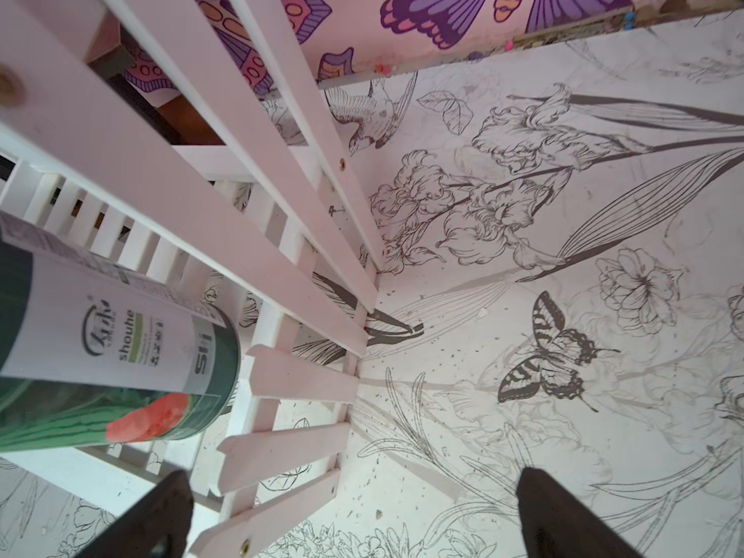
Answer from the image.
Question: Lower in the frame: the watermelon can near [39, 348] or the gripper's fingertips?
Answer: the gripper's fingertips

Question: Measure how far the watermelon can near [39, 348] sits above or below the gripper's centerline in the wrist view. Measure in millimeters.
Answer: up 32 millimeters

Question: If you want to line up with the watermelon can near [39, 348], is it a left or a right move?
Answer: left

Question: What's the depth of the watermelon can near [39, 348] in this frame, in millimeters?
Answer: approximately 98 millimeters

